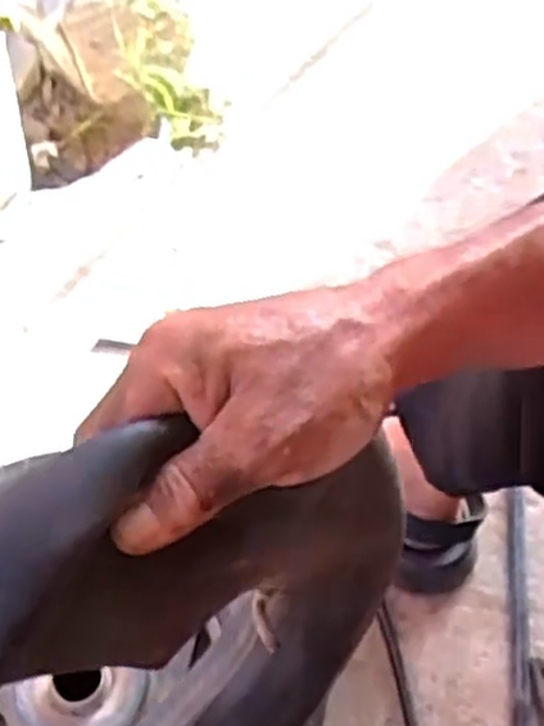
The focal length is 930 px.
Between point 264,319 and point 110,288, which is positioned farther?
point 110,288

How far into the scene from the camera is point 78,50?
1.409 m

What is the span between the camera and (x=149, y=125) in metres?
1.321

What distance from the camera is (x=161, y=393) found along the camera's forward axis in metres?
0.320

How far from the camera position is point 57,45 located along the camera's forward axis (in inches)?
54.02

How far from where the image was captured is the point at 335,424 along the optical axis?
30.9 cm

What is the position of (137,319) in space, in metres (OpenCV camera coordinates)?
(-0.156, -0.048, 1.080)

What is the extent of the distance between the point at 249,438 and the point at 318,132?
1159 millimetres

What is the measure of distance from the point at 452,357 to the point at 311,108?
1.085 m

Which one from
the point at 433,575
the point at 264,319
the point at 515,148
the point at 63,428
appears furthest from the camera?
the point at 515,148

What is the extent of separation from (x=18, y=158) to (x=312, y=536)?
3.249 feet

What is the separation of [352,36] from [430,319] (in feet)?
3.958

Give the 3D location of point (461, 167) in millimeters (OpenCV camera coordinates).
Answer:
(219, -224, 1115)

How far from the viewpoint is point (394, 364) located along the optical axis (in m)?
0.321

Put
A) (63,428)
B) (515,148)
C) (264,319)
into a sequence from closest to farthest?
(264,319)
(63,428)
(515,148)

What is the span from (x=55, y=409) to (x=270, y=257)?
1.263 ft

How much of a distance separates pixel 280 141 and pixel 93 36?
35.9 cm

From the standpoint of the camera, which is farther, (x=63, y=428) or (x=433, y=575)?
(x=63, y=428)

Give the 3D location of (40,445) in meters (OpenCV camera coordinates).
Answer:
(-0.251, 0.090, 0.996)

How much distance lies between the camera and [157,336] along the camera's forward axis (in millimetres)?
320

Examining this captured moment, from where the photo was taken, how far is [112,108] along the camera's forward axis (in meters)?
1.375

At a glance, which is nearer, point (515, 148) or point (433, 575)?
point (433, 575)

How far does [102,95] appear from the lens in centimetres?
135.7
